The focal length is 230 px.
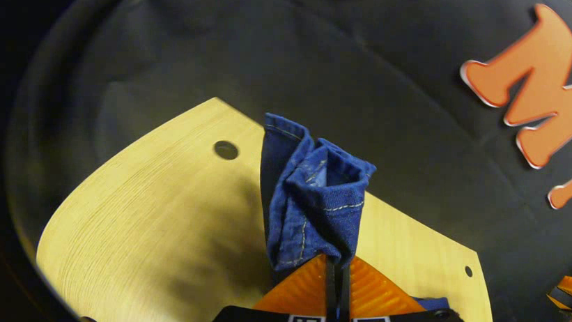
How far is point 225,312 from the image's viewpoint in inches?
2.61

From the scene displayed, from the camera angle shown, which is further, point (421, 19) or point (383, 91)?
point (383, 91)

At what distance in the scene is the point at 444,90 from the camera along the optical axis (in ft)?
1.041

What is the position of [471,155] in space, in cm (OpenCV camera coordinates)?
(40.8, -1.6, 37.1)

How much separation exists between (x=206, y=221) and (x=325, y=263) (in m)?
0.260

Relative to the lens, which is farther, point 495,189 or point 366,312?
point 495,189

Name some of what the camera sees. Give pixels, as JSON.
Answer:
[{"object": "jeans", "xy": [312, 199]}, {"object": "worktop", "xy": [138, 220]}]

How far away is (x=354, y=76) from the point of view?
384 mm

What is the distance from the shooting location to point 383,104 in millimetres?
400

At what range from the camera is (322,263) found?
0.117m

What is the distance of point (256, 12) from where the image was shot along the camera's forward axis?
1.159 feet

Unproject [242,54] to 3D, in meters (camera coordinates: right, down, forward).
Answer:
(-0.109, -0.264, 0.438)

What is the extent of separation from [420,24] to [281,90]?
32.4 cm

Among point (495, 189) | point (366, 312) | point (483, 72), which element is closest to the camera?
point (366, 312)

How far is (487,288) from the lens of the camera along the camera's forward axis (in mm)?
463

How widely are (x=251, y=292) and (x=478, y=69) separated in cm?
55.6

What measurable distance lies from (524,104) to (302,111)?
19.45 inches

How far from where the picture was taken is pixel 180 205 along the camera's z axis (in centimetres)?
32.2
